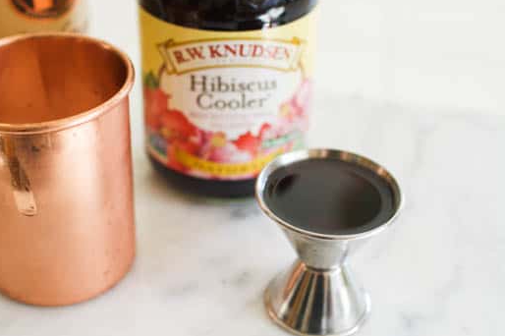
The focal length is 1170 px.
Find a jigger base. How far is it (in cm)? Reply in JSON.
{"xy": [317, 303], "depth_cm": 42.5}
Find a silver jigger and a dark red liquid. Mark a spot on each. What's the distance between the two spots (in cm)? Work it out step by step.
Silver jigger: pixel (320, 263), depth ≈ 41.9 cm
Dark red liquid: pixel (330, 196), depth ≈ 41.9 cm
Offset in the image plane ≈ 2.4 cm
Depth offset = 41.9 - 41.9 = 0.0 cm
Straight-line distance = √(offset in the image plane² + depth offset²) = √(2.4² + 0.0²) = 2.4 cm
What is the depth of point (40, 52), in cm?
44.7
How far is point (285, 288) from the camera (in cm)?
43.4
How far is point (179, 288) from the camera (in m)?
0.447
